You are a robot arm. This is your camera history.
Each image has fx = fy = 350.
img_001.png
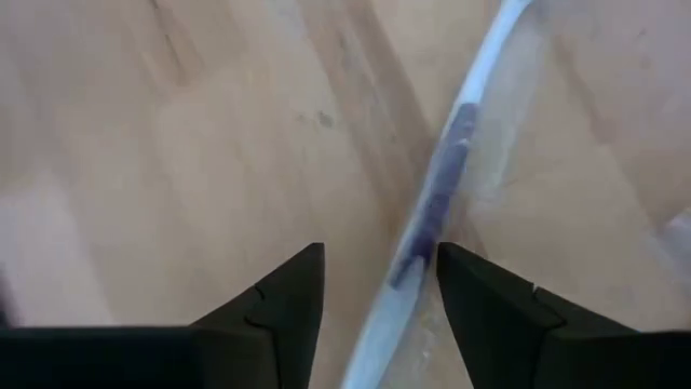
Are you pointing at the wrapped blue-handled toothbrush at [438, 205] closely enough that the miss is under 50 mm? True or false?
True

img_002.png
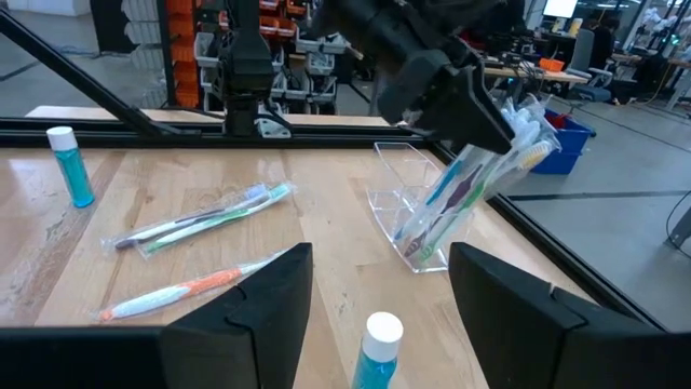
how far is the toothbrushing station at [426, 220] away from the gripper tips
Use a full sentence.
The straight-line distance between the gripper tips and the toothbrushing station at [426, 220] is 279 mm.

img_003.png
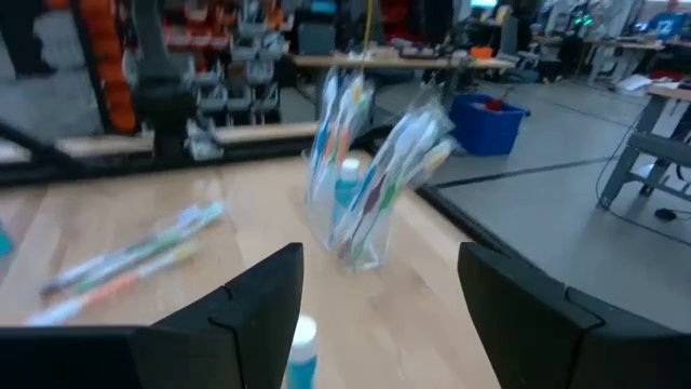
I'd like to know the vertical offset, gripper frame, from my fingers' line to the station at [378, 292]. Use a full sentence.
In the wrist camera image, the vertical offset of the station at [378, 292] from the gripper's pointing line is 181 mm down.

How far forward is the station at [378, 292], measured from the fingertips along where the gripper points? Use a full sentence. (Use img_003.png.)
The fingertips would draw level with the station at [378, 292] after a forward move of 230 mm.

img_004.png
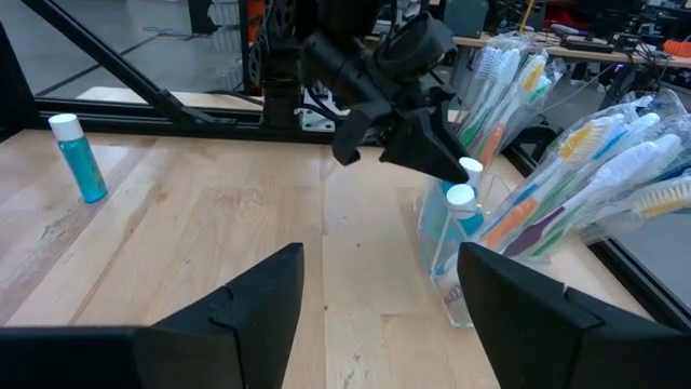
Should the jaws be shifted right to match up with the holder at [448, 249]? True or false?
True

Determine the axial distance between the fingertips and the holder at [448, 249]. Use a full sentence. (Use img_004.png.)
In the gripper's forward direction, the gap from the tips to the holder at [448, 249] measures 168 mm.

